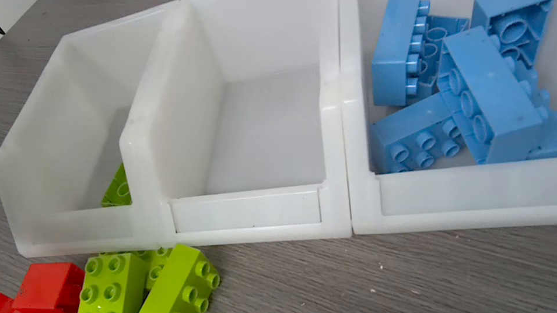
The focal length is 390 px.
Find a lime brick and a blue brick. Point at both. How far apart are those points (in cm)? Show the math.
Lime brick: pixel (111, 298), depth ≈ 22.5 cm
Blue brick: pixel (511, 11), depth ≈ 20.4 cm
Difference in the image plane ≈ 25.9 cm
Depth difference = 22.5 − 20.4 = 2.1 cm
Total distance = √(difference in the image plane² + depth difference²) = √(25.9² + 2.1²) = 26.0 cm
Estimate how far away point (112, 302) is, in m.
0.23
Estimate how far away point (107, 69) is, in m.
0.36
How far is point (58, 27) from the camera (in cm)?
57.8
